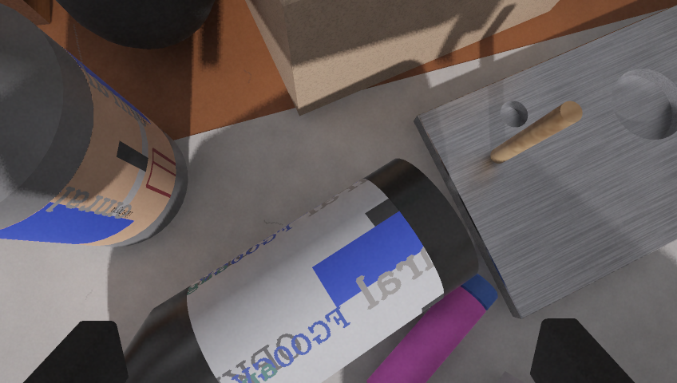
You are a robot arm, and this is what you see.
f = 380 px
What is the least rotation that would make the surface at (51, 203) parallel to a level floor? 89 deg
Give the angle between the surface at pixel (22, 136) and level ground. 57 deg
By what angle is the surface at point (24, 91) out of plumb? 34 deg
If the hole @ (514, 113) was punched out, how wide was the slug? 0.013 m
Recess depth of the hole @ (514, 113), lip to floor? 0.007 m
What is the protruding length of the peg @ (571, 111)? 0.052 m
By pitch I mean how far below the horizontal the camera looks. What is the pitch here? 79 deg
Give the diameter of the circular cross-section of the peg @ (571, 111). 0.007 m
